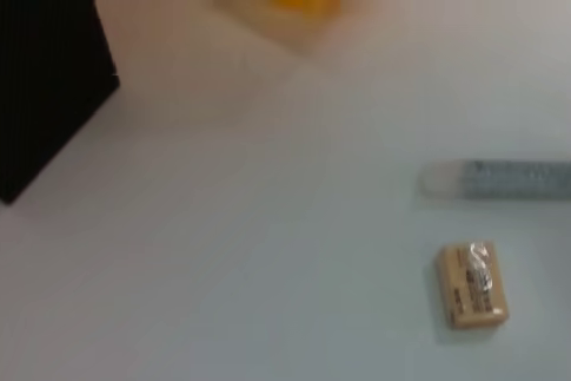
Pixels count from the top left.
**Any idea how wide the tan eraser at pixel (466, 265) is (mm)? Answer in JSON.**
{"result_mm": 24}

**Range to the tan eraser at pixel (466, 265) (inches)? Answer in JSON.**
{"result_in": 11.3}

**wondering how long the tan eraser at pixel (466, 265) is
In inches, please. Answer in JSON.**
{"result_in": 1.4}

